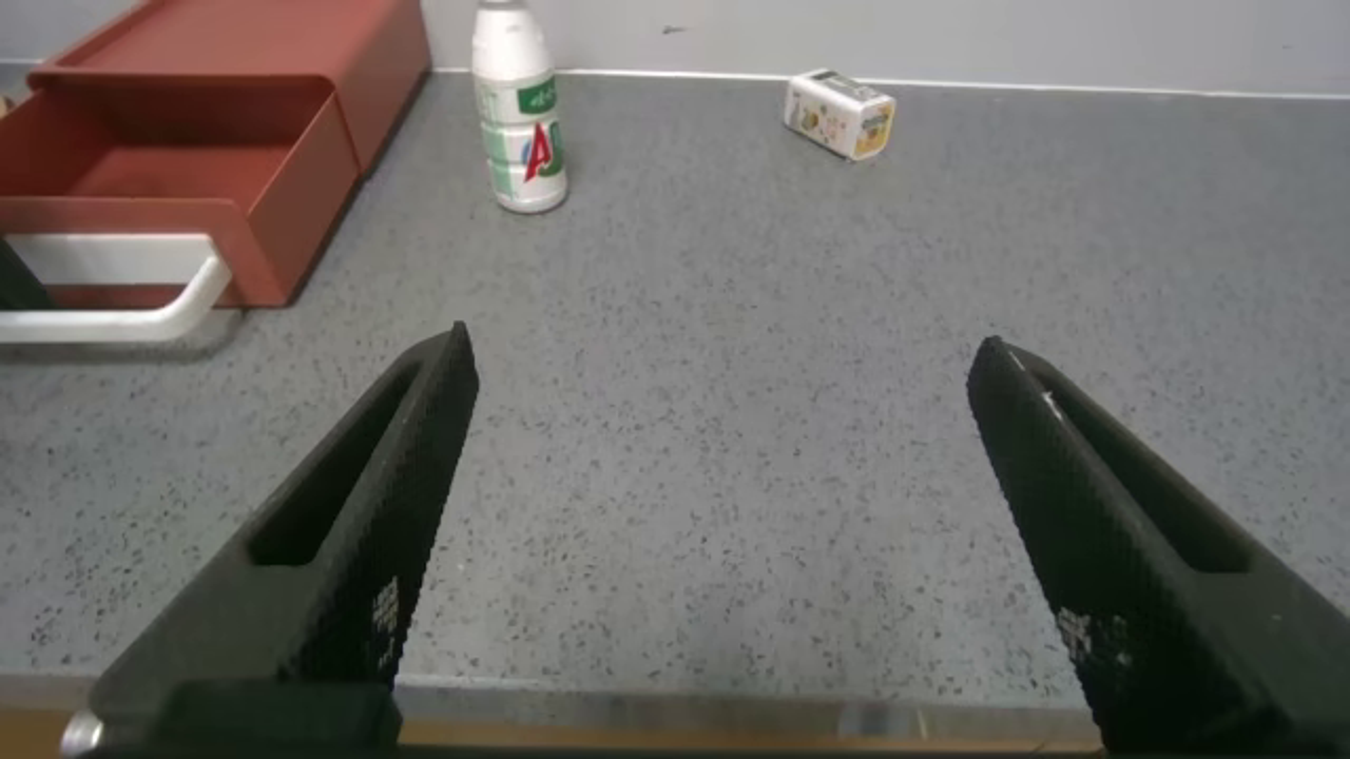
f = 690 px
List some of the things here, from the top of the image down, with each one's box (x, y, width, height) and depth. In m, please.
1. white plastic bottle: [472, 0, 95, 213]; 0.408 m
2. red drawer box: [0, 0, 430, 308]; 0.482 m
3. small white box: [785, 70, 109, 90]; 0.495 m

